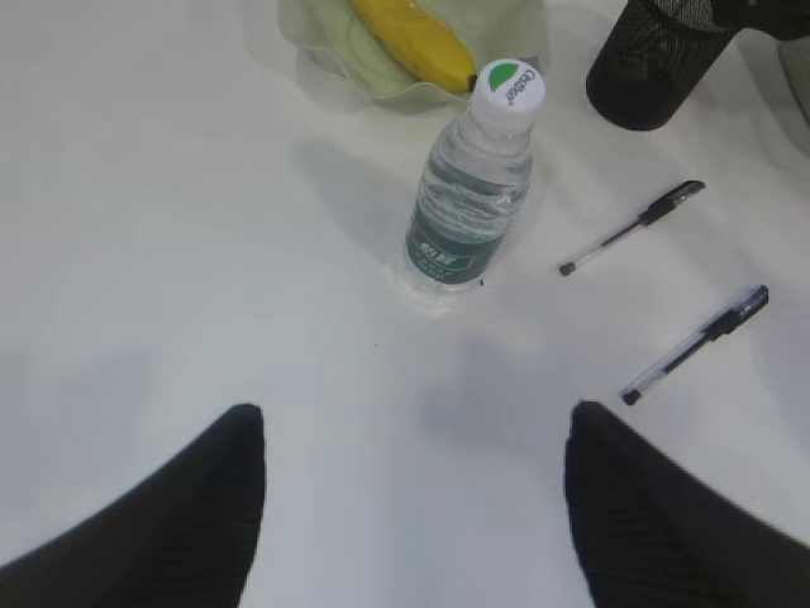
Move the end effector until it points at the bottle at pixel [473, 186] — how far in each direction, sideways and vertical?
Right: 0.032 m, up: 0.004 m.
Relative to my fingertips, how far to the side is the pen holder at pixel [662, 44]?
Right: 0.179 m.
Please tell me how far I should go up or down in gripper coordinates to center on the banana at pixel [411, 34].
Up: 0.078 m.
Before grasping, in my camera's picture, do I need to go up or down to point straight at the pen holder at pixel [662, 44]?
Up.
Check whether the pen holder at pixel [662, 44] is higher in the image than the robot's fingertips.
Yes.
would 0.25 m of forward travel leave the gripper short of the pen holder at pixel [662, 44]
Yes.
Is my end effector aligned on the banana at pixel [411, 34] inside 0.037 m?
No.
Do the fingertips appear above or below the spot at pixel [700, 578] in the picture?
Above.
